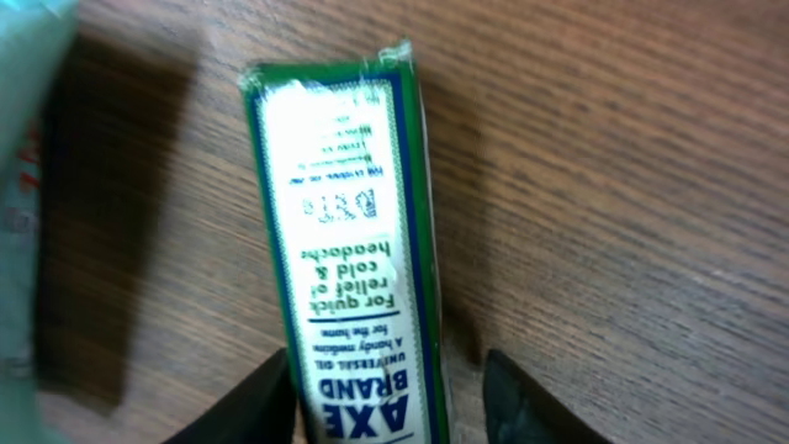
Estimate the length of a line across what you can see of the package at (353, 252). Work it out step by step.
True span ~ 3.0 cm
Edge pixels: (274, 267), (433, 239)
Span in pixels = sqrt((433 - 274)**2 + (267 - 239)**2) = 161 px
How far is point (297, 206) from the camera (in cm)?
7.0
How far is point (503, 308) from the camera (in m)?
0.099
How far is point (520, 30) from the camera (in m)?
0.088
